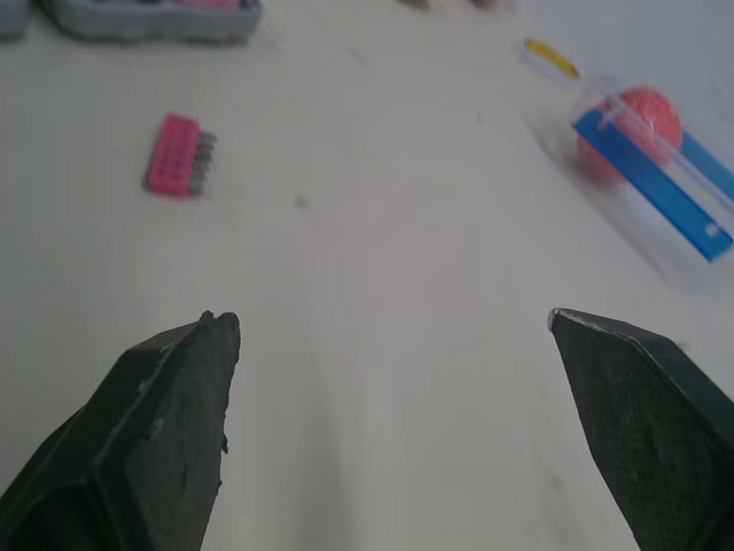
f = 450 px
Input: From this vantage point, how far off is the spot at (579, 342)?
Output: 8.9 centimeters
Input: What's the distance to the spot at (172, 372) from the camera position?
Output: 6.6 centimeters
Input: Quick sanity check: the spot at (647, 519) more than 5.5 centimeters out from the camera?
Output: Yep
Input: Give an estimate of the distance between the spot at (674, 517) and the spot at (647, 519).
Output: 0.7 centimeters
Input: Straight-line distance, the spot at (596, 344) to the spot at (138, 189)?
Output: 16.1 centimeters
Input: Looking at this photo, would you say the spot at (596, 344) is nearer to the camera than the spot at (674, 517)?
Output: Nope
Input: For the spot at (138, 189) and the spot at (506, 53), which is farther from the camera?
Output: The spot at (506, 53)
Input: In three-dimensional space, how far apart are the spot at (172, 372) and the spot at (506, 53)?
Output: 49.7 centimeters
